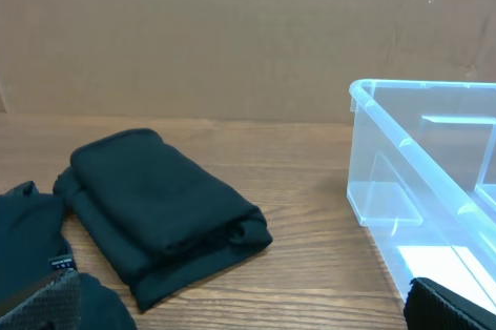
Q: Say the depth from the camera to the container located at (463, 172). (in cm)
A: 42.1 cm
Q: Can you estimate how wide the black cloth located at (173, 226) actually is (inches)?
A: 5.2 in
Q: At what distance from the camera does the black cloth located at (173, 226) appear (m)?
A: 0.287 m
